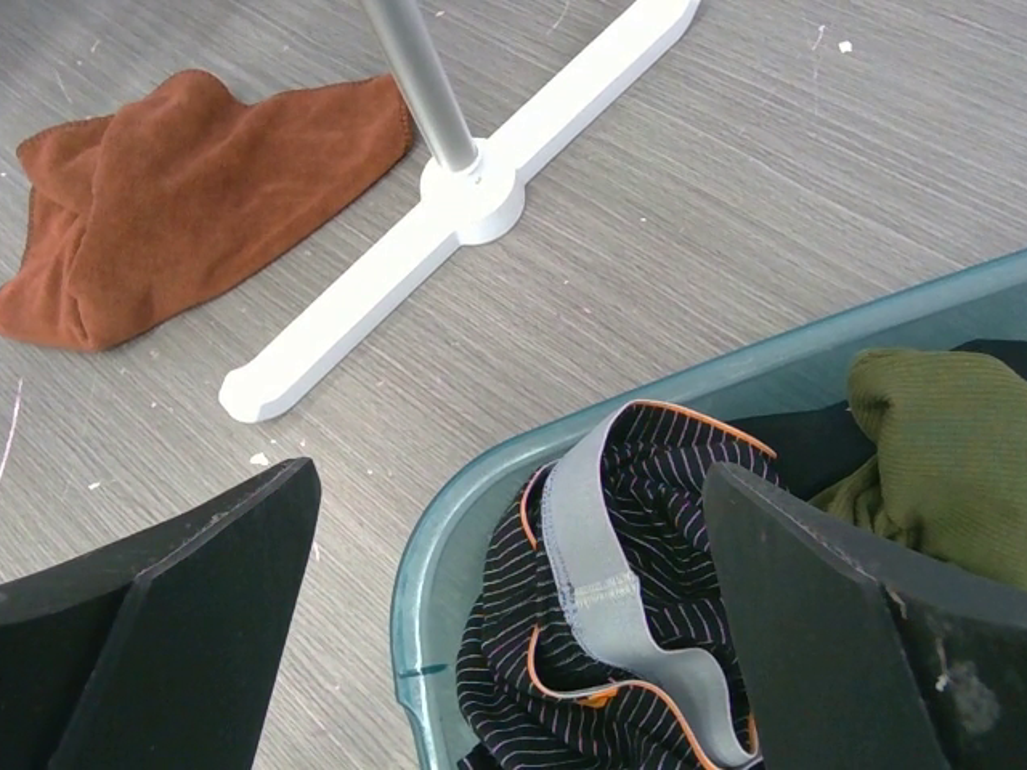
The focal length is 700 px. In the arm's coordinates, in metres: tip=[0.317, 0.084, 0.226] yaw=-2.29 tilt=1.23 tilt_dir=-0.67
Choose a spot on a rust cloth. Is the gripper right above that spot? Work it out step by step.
Rust cloth: at (185, 185)
Spot straight below the gripper: (552, 545)
Offset right in the picture ≈ -0.221 m
Offset up in the picture ≈ 0.224 m
Picture right, in the arm's axes = (cos(yaw), sin(yaw)) = (cos(-2.29), sin(-2.29)) = (-0.659, -0.752)
Picture up, in the arm's axes = (-sin(yaw), cos(yaw)) = (0.752, -0.659)
Move = offset right × picture right + offset up × picture up = -0.221 × (-0.659, -0.752) + 0.224 × (0.752, -0.659) = (0.314, 0.019) m
Goal = tip + move = (0.317, 0.084) + (0.314, 0.019) = (0.631, 0.103) m
Distance to move = √(0.314² + 0.019²) = 0.315 m
Lined up (within 0.02 m)? 0.315 ≥ 0.02, so no
